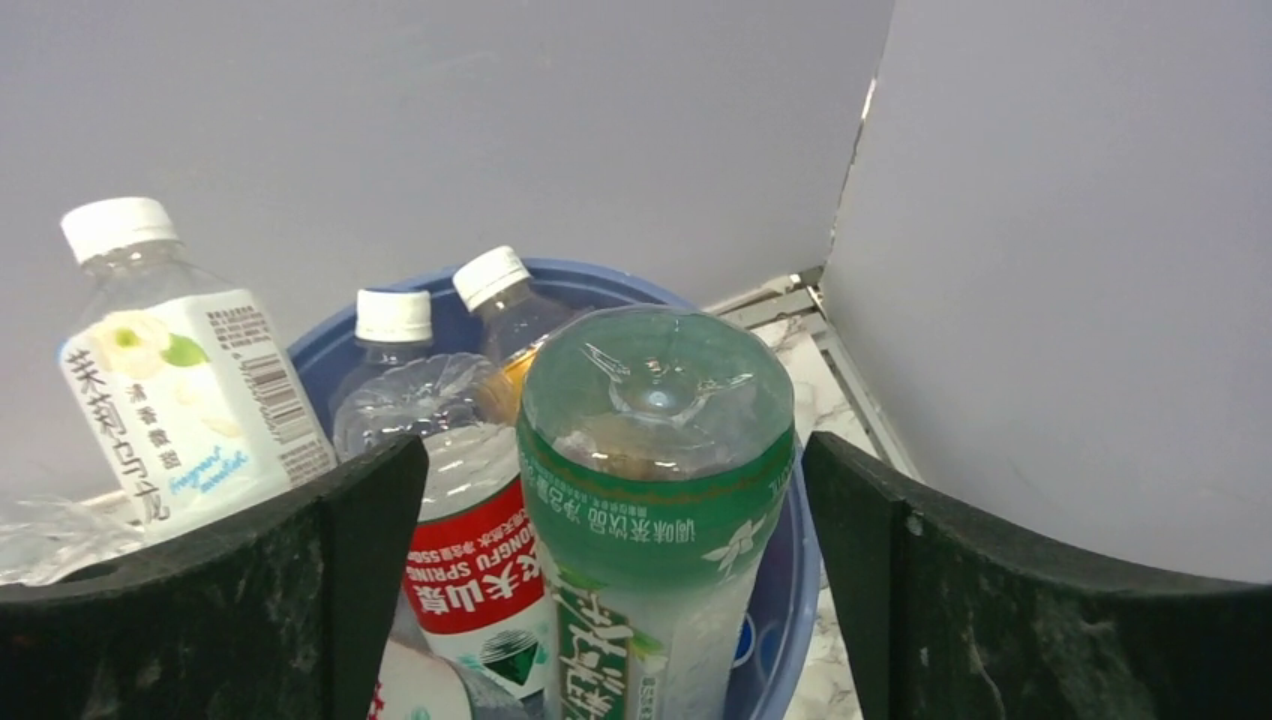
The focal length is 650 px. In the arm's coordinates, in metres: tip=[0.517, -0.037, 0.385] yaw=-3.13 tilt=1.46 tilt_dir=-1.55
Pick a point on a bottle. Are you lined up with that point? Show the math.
Bottle: pixel (179, 371)
Spot straight below the gripper: (610, 444)
Offset right in the picture ≈ -0.142 m
Offset up in the picture ≈ 0.046 m
Picture right, in the arm's axes = (cos(yaw), sin(yaw)) = (cos(-3.13), sin(-3.13)) = (-1.000, -0.012)
Picture up, in the arm's axes = (-sin(yaw), cos(yaw)) = (0.012, -1.000)
Move = offset right · picture right + offset up · picture up = -0.142 · (-1.000, -0.012) + 0.046 · (0.012, -1.000) = (0.143, -0.044) m
Target = tip + move = (0.517, -0.037) + (0.143, -0.044) = (0.660, -0.081) m
Length of the move = √(0.143² + (-0.044)²) = 0.150 m
Lined up (within 0.02 m)? 0.150 ≥ 0.02, so no
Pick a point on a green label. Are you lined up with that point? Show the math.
Green label: pixel (638, 533)
Spot straight below the gripper: (610, 444)
Offset right in the picture ≈ 0.007 m
Offset up in the picture ≈ -0.024 m
Picture right, in the arm's axes = (cos(yaw), sin(yaw)) = (cos(-3.13), sin(-3.13)) = (-1.000, -0.012)
Picture up, in the arm's axes = (-sin(yaw), cos(yaw)) = (0.012, -1.000)
Move = offset right · picture right + offset up · picture up = 0.007 · (-1.000, -0.012) + (-0.024) · (0.012, -1.000) = (-0.007, 0.024) m
Target = tip + move = (0.517, -0.037) + (-0.007, 0.024) = (0.510, -0.013) m
Length of the move = √((-0.007)² + 0.024²) = 0.025 m
Lined up (within 0.02 m)? 0.025 ≥ 0.02, so no
